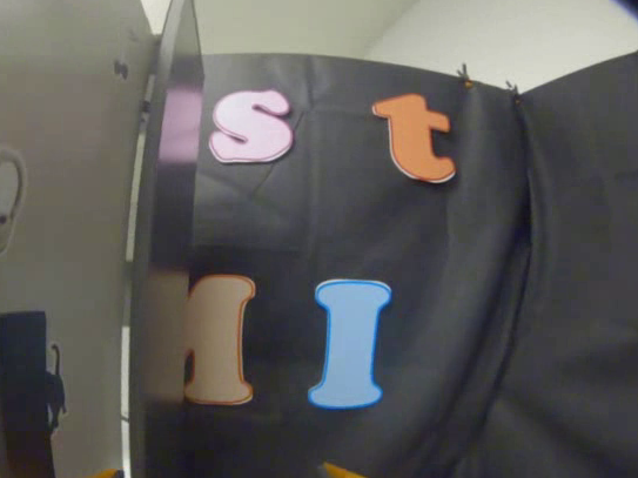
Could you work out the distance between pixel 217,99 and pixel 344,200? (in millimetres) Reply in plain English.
I get 406 millimeters.
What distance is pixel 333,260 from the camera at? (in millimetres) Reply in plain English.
Close to 810 millimeters.
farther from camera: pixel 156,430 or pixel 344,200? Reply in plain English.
Pixel 344,200 is more distant.
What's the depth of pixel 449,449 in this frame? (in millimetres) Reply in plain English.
Its depth is about 778 millimeters.
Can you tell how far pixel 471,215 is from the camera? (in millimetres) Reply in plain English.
Pixel 471,215 sits about 845 millimeters away.
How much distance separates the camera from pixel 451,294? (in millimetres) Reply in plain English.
Its depth is about 808 millimeters.
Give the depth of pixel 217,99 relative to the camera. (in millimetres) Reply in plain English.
Maybe 839 millimeters.
